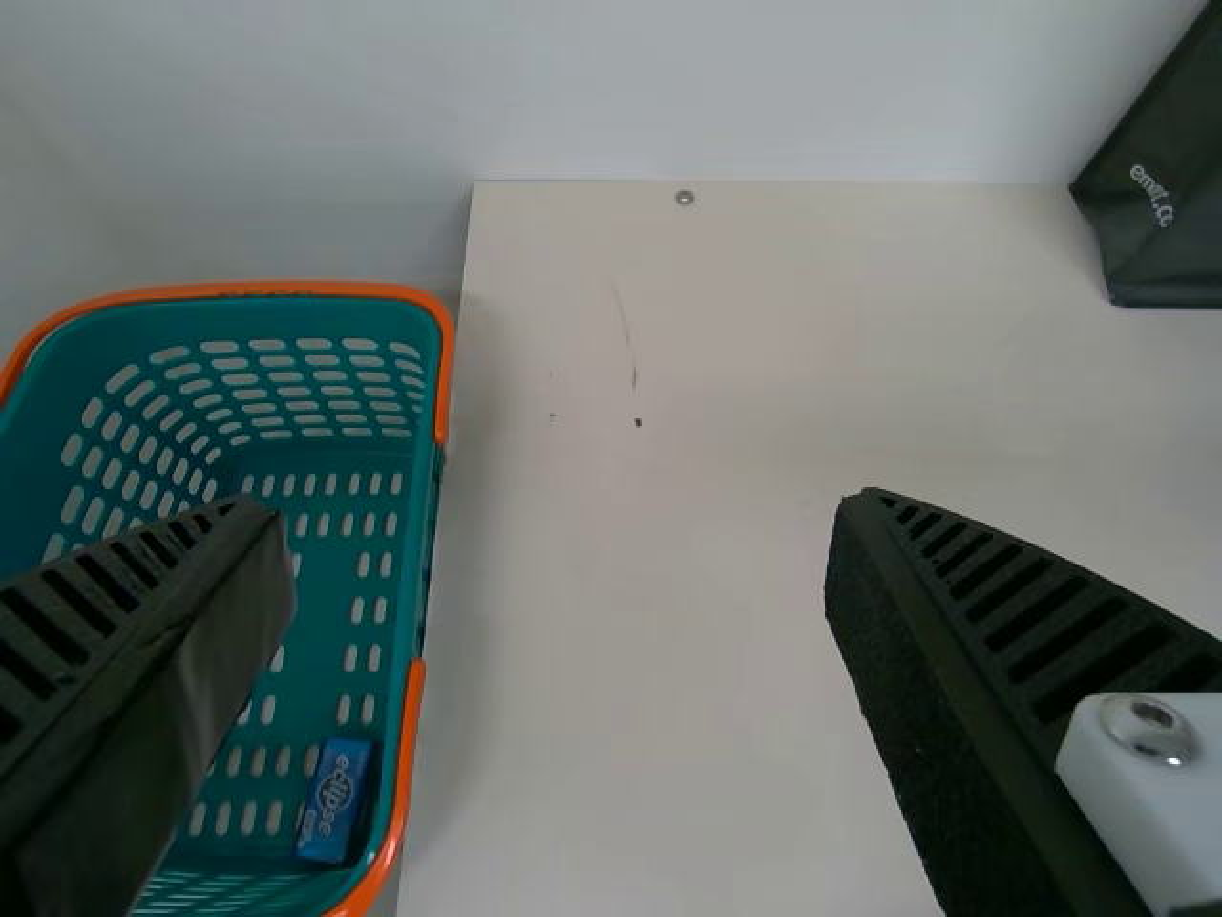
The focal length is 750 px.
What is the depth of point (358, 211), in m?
0.633
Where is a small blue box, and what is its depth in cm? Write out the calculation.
Location: (335, 801)
Opposite edges: (307, 793), (359, 808)
Span in the image = √((359 − 307)² + (808 − 793)²) = 54 px
Physical span ≈ 3.8 cm
Depth = focal length × physical span / span in the image = 750 × 3.8 / 54 = 52.8 cm
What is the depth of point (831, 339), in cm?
53.3
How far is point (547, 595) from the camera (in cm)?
44.8
